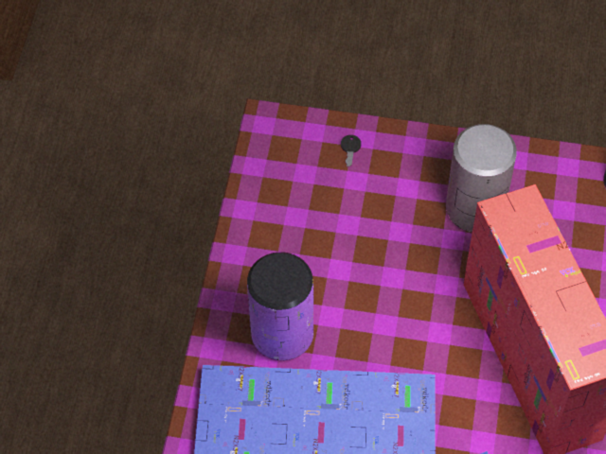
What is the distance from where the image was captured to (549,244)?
1.444 metres

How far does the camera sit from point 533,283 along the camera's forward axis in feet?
4.665

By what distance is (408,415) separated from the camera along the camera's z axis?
1523mm

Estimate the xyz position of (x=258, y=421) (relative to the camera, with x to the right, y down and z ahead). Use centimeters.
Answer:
(-4.5, 19.9, 152.1)

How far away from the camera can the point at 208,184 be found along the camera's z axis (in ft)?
9.105

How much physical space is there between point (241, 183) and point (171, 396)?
94.4 cm

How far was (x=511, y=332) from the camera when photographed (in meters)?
1.491

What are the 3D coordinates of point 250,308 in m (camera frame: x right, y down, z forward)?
(-0.053, 0.083, 1.510)

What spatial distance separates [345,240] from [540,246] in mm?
272

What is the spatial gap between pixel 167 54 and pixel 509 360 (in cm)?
156.2

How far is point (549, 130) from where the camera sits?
2.833 meters

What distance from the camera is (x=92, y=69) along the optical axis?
2.917 meters

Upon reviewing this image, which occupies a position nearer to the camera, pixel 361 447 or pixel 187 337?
pixel 361 447

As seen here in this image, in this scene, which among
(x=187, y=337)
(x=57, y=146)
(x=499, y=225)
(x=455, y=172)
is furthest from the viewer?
(x=57, y=146)

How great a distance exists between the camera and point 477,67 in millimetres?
2911

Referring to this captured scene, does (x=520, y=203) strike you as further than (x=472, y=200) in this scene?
No

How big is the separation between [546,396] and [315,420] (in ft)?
0.785

